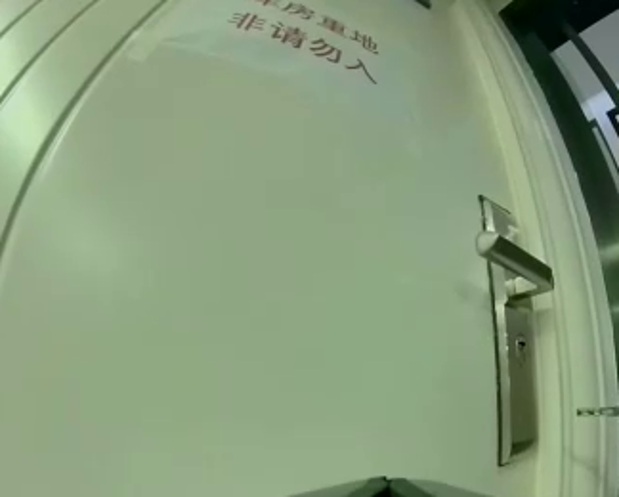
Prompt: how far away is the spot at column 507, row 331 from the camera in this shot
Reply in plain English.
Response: That's 25.9 centimeters.

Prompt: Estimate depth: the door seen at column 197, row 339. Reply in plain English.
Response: Maybe 17.9 centimeters.

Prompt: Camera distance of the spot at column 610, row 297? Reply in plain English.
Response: Around 39.0 centimeters.

